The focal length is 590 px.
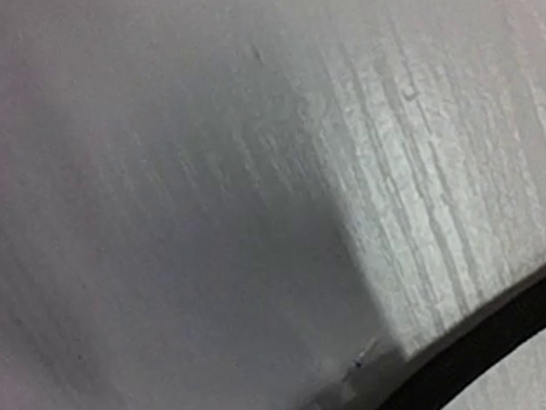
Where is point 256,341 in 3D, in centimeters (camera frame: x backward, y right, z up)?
(-10.2, -0.3, -2.4)

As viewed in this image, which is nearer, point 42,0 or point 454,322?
point 42,0

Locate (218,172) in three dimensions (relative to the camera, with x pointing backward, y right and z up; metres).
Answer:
(-0.092, -0.009, 0.005)

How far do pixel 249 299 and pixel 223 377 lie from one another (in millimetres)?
17

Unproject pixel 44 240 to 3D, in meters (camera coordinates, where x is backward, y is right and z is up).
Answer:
(-0.093, -0.038, -0.006)

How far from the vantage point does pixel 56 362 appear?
0.328 ft

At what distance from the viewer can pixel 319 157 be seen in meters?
0.092

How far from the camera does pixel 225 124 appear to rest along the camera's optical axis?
0.089 metres

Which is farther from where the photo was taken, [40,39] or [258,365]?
[258,365]

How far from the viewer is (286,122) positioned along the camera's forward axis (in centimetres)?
9.0

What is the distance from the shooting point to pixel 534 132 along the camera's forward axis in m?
0.093

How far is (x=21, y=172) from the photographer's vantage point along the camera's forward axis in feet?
0.291

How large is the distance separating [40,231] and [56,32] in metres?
0.032

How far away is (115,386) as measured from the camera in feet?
0.337

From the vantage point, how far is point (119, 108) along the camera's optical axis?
0.286 ft

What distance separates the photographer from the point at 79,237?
93 millimetres

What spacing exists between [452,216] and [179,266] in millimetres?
46

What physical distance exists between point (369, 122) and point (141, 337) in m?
0.053

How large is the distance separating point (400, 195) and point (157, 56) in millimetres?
44
